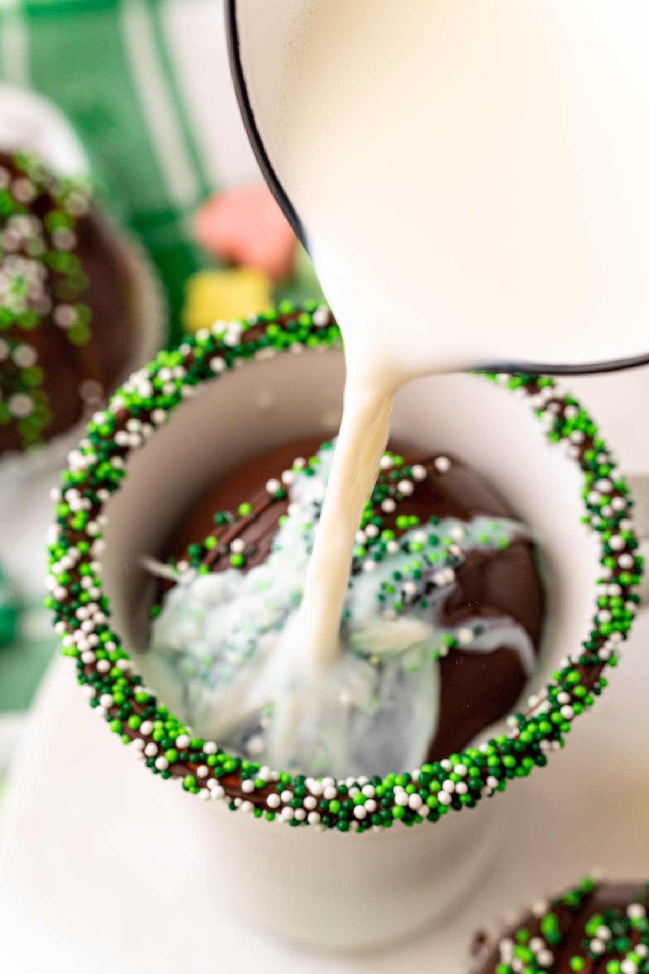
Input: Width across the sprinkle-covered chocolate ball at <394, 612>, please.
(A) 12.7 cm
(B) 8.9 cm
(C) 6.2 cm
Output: C
